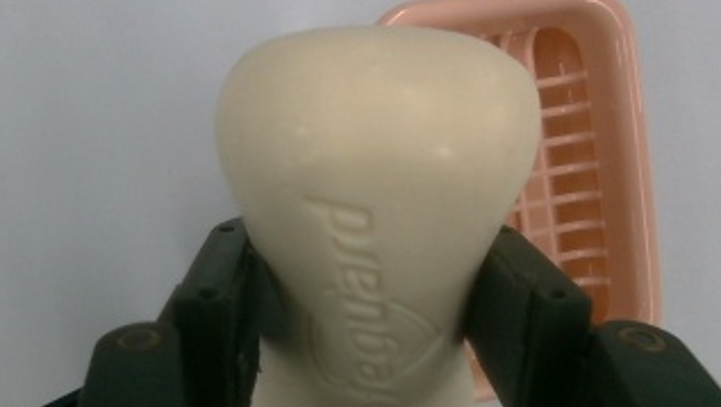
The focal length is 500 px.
Of the pink soap dish at (585,162) and point (324,62), the one farther from the camera is the pink soap dish at (585,162).
Between point (715,123) and point (358,19), the one lying at greater depth is point (715,123).
The estimated depth of the white table at (5,85) from the camera is 15cm.
